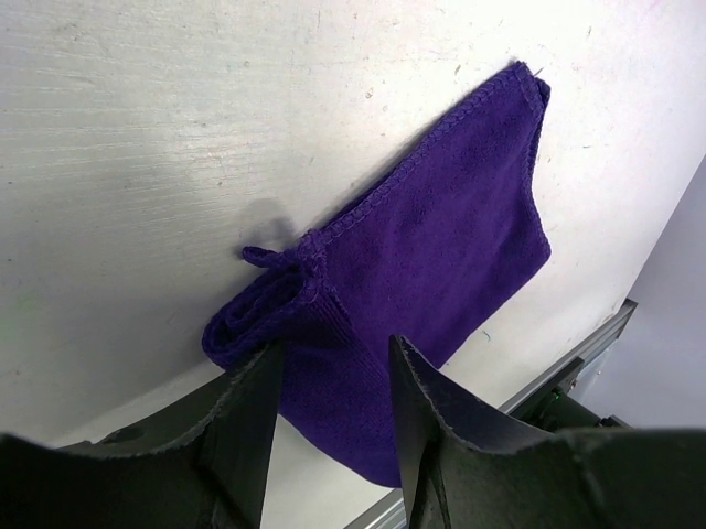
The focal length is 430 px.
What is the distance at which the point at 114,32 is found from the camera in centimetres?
8.7

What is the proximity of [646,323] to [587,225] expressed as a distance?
468 millimetres

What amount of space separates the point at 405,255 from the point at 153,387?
108 millimetres

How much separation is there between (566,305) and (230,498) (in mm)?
420

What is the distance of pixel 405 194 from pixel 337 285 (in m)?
0.044

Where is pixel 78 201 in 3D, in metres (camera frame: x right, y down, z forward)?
(-0.064, -0.015, 0.097)

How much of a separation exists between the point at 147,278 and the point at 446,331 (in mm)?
173

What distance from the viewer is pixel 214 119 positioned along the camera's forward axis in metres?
0.109

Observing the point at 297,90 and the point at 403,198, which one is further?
the point at 403,198

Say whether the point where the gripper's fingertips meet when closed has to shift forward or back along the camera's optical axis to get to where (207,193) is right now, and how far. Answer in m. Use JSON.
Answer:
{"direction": "back", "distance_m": 0.031}

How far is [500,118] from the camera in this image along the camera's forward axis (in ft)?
0.605

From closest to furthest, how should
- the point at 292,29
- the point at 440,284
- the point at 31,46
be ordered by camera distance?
1. the point at 31,46
2. the point at 292,29
3. the point at 440,284

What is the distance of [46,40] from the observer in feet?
0.265

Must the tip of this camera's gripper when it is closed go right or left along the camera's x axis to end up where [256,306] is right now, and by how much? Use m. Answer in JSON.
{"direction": "left", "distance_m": 0.025}

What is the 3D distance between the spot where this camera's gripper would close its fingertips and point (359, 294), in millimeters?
31

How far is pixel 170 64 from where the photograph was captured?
9.6 centimetres

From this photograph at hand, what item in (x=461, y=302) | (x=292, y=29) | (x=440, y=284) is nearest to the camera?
(x=292, y=29)

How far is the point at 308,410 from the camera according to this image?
0.168 meters

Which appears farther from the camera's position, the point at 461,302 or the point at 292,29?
the point at 461,302

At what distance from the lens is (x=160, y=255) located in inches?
4.59

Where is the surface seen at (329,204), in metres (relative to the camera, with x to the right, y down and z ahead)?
(-0.011, -0.022, 0.150)

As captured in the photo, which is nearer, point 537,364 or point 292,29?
point 292,29

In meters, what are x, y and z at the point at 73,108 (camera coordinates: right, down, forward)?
(-0.060, -0.033, 0.088)

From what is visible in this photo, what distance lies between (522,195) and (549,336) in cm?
26.6

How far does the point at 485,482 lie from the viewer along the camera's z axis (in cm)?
4.9

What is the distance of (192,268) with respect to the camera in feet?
0.411

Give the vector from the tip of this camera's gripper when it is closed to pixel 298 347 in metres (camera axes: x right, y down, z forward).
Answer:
(-0.014, 0.004, 0.003)
